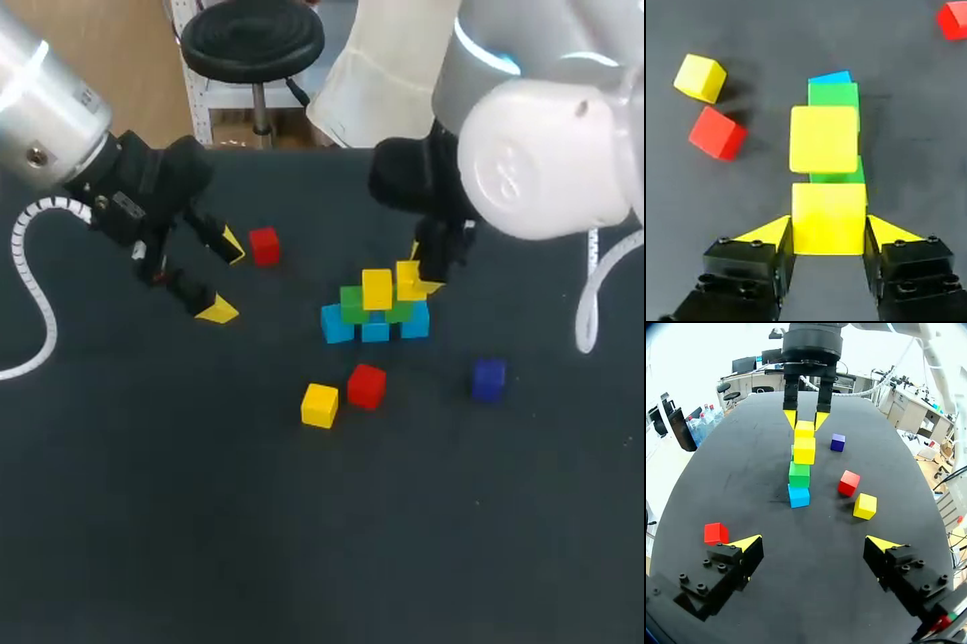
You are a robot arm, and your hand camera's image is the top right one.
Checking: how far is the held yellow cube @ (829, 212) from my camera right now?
Around 9.4 centimetres.
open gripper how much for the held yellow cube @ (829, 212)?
Around 2.9 centimetres.
